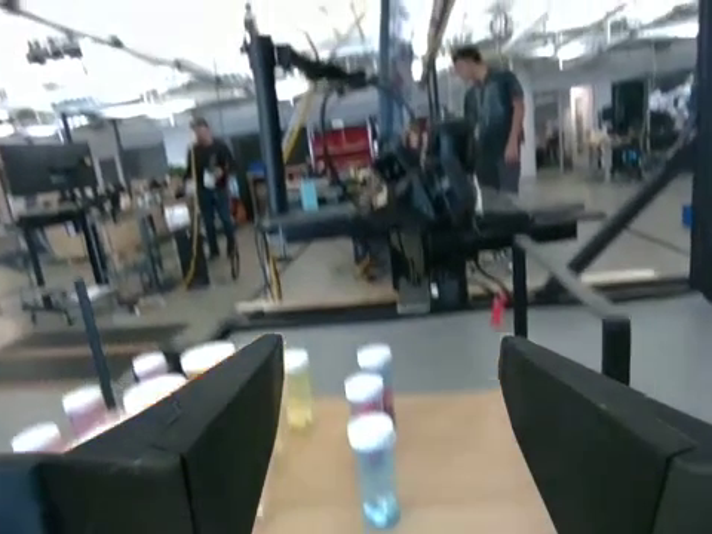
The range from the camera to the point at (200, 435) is 0.06 metres.
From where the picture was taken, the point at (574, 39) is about 3.62 metres away.
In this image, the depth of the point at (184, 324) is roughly 2.74 metres.
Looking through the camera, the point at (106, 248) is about 3.49 metres away.
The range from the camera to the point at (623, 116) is 3.78 metres.
